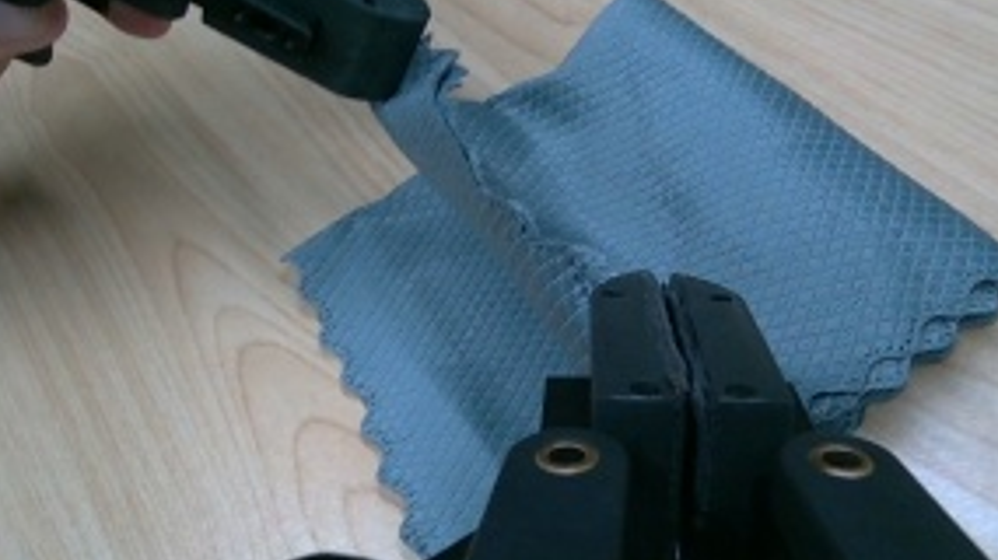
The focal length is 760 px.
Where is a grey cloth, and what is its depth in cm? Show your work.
Pixel: (646, 162)
Endpoints: (322, 335), (885, 164)
Apparent size = sqrt((885 - 322)^2 + (335 - 164)^2) = 588 px
Physical size: about 13.0 cm
Depth = focal length * physical size / apparent size = 760 * 13.0 / 588 = 16.8 cm
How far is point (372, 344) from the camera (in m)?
0.177
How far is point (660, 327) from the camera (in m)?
0.090
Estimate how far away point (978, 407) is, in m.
0.148
